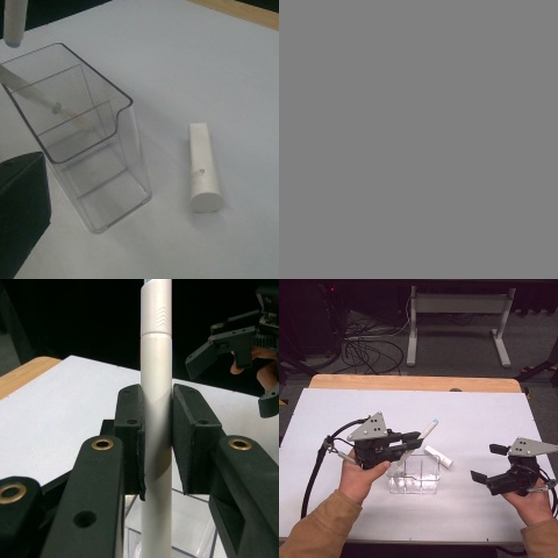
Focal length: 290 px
I need to know which is nearer the camera, pixel 46,27 or the thin stick located at 30,93. The thin stick located at 30,93
Pixel 77,59 — depth in centimetres? 24.1 cm
Is pixel 16,195 nearer to the camera than pixel 92,160, or the other way round? Pixel 16,195
Please estimate how far the thin stick located at 30,93 lies from pixel 26,197. In centimetres, please. 17.5 cm
Please tell me the depth of pixel 26,231 as seen from the camera. In centimetres, please. 7.4 cm
